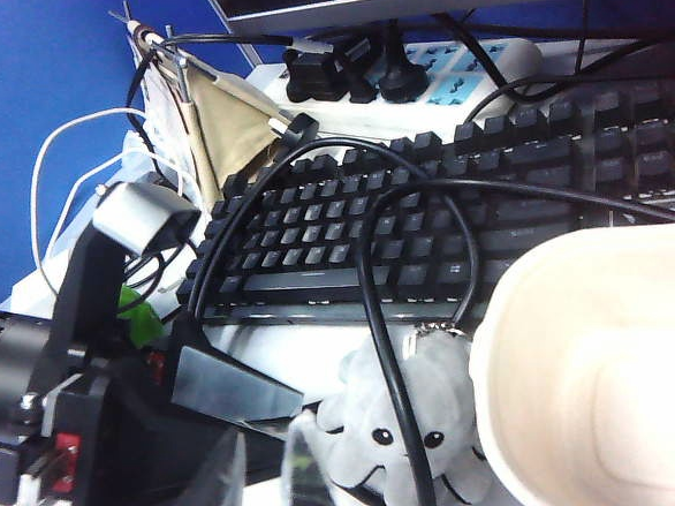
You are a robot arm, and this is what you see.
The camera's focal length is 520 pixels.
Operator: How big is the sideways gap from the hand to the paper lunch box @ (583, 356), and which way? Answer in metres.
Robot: right: 0.123
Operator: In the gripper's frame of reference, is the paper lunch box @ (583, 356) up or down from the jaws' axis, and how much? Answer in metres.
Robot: down: 0.084
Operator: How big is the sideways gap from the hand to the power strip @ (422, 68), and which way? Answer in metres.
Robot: right: 0.089
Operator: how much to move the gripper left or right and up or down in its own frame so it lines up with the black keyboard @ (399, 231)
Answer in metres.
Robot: right: 0.058, then down: 0.090
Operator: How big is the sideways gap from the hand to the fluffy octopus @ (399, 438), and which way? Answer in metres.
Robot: right: 0.043
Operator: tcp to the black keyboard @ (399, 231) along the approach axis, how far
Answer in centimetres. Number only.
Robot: 21.4
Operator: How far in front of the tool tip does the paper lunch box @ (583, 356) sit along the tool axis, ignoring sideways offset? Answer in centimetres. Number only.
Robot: 10.4
